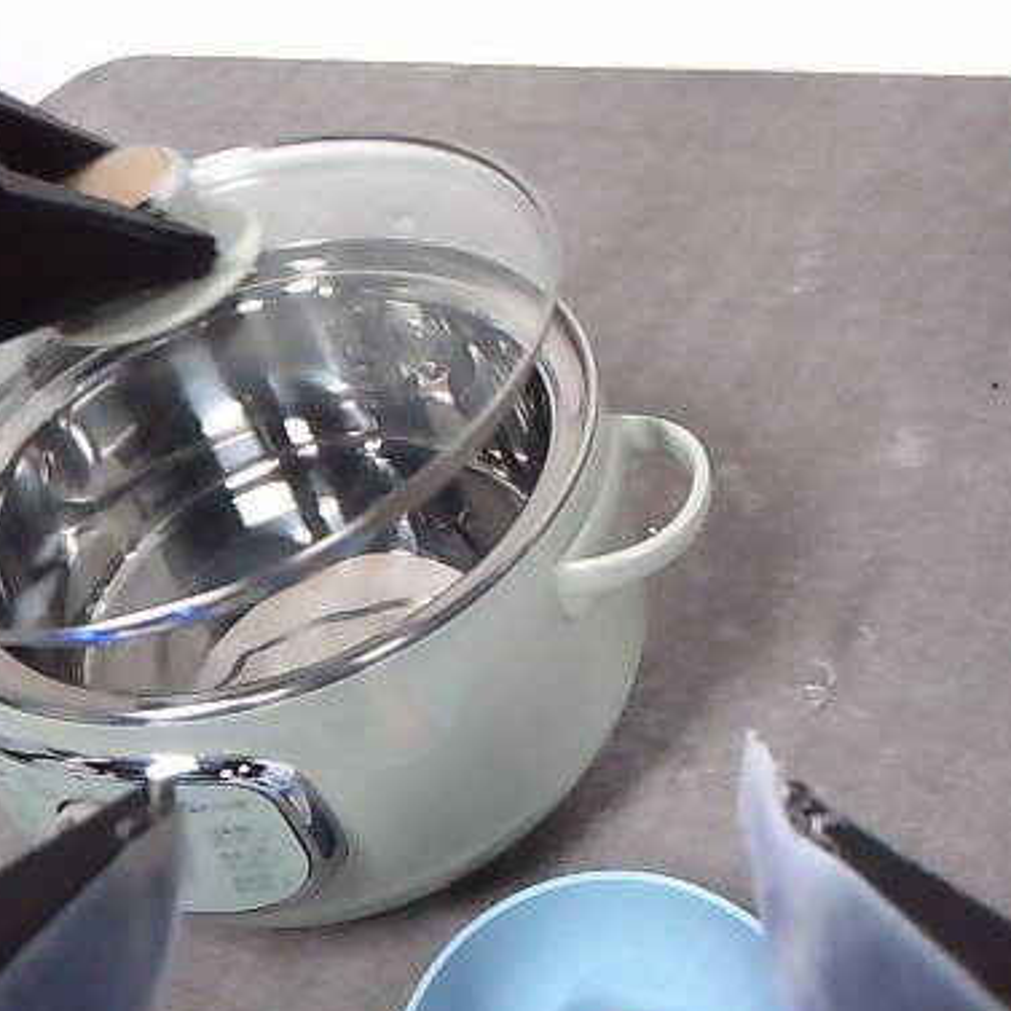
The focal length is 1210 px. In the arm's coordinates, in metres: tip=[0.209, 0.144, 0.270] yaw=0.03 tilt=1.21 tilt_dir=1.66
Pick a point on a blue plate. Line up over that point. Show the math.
Blue plate: pixel (505, 1009)
Going straight down, the gripper lands: below the picture
Gap right in the picture ≈ -0.025 m
Gap up in the picture ≈ 0.097 m
Picture right, in the arm's axes = (cos(yaw), sin(yaw)) = (cos(0.03), sin(0.03)) = (1.000, 0.030)
Picture up, in the arm's axes = (-sin(yaw), cos(yaw)) = (-0.030, 1.000)
Move = gap right × picture right + gap up × picture up = -0.025 × (1.000, 0.030) + 0.097 × (-0.030, 1.000) = (-0.028, 0.096) m
New position = tip + move = (0.209, 0.144) + (-0.028, 0.096) = (0.181, 0.240) m
Distance to move = √((-0.028)² + 0.096²) = 0.100 m
Lined up already (within 0.02 m)? 0.100 ≥ 0.02, so no
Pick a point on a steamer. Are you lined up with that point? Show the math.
Steamer: pixel (478, 687)
Going straight down, the gripper lands: below the picture
Gap right in the picture ≈ -0.021 m
Gap up in the picture ≈ 0.156 m
Picture right, in the arm's axes = (cos(yaw), sin(yaw)) = (cos(0.03), sin(0.03)) = (1.000, 0.030)
Picture up, in the arm's axes = (-sin(yaw), cos(yaw)) = (-0.030, 1.000)
Move = gap right × picture right + gap up × picture up = -0.021 × (1.000, 0.030) + 0.156 × (-0.030, 1.000) = (-0.026, 0.155) m
New position = tip + move = (0.209, 0.144) + (-0.026, 0.155) = (0.183, 0.299) m
Distance to move = √((-0.026)² + 0.155²) = 0.157 m
Lined up (within 0.02 m)? 0.157 ≥ 0.02, so no
